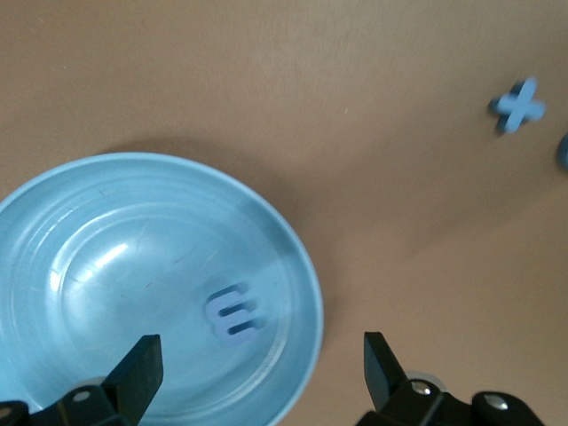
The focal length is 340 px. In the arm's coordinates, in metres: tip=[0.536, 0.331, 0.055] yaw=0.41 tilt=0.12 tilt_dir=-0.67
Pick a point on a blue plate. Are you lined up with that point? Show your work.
Blue plate: at (125, 246)
Spot straight below the gripper: (262, 291)
Error right in the picture: about -0.081 m
Error up in the picture: about 0.032 m
Picture right, in the arm's axes = (cos(yaw), sin(yaw)) = (cos(0.41), sin(0.41)) = (0.917, 0.399)
Picture up, in the arm's axes = (-sin(yaw), cos(yaw)) = (-0.399, 0.917)
Move = error right * picture right + error up * picture up = -0.081 * (0.917, 0.399) + 0.032 * (-0.399, 0.917) = (-0.087, -0.003) m
Target = tip + move = (0.536, 0.331) + (-0.087, -0.003) = (0.449, 0.328) m
Distance to move = sqrt((-0.087)^2 + (-0.003)^2) = 0.087 m
Lined up (within 0.02 m)? 0.087 >= 0.02, so no
